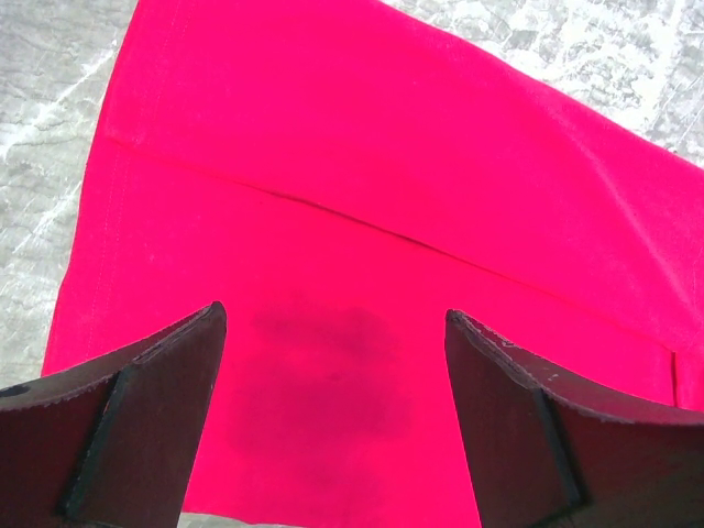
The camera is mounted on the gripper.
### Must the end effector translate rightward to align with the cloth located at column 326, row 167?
No

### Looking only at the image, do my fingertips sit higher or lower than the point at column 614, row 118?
Lower

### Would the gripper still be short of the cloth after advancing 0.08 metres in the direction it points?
Yes

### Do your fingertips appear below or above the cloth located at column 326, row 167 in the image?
Below

